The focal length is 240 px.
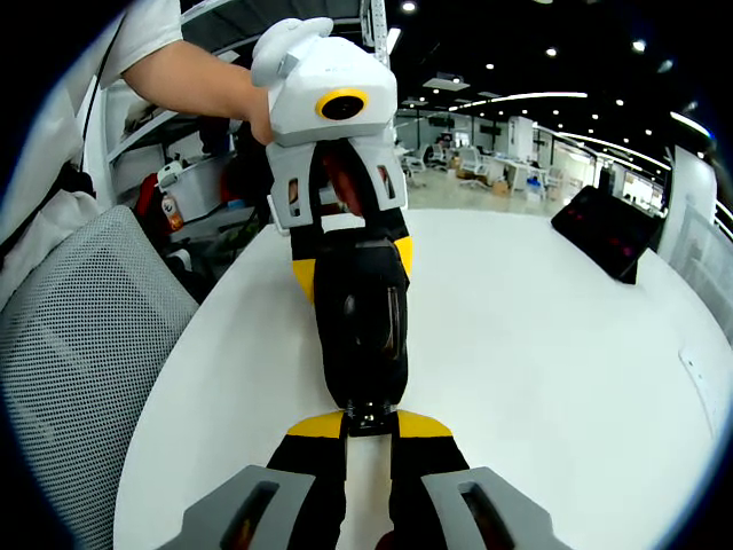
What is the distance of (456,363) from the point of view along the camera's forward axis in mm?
168

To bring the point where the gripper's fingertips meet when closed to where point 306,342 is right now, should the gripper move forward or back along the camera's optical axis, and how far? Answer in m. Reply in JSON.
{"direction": "forward", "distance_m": 0.070}

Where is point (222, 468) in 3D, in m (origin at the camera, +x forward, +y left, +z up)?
(0.099, 0.091, -0.109)

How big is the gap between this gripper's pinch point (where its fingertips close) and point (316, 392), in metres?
0.05

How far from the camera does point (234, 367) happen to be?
6.73 inches

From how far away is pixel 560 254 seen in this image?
30.7 centimetres

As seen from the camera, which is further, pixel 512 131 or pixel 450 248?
pixel 512 131

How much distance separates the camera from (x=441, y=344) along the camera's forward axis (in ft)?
0.61

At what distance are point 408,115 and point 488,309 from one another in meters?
6.00

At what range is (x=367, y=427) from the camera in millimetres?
115

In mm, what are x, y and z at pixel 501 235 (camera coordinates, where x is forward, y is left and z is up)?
(370, -227, 97)

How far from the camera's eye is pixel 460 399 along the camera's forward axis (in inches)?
5.60

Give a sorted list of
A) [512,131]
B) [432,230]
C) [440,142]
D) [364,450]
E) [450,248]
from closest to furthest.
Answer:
[364,450] → [450,248] → [432,230] → [512,131] → [440,142]

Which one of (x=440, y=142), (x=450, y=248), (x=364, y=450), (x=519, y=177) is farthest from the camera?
(x=440, y=142)

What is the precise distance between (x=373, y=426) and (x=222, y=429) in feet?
0.34

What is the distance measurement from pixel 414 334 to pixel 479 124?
6263 mm

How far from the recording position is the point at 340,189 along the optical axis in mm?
180

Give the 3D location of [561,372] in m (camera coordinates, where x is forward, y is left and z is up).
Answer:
(0.141, -0.153, -0.065)

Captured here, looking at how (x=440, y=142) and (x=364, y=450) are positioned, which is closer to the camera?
(x=364, y=450)

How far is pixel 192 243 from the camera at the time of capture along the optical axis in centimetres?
128.6

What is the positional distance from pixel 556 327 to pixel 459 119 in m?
6.14

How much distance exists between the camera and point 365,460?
11.3 cm

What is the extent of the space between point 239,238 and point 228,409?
152.4 cm

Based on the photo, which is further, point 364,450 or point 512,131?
point 512,131

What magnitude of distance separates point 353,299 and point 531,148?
233.53 inches

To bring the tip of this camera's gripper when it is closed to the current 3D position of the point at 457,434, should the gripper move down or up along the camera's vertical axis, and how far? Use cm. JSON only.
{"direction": "down", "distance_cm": 2.5}

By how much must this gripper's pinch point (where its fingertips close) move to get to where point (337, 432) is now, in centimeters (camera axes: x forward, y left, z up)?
(-4.3, 1.7, 0.7)
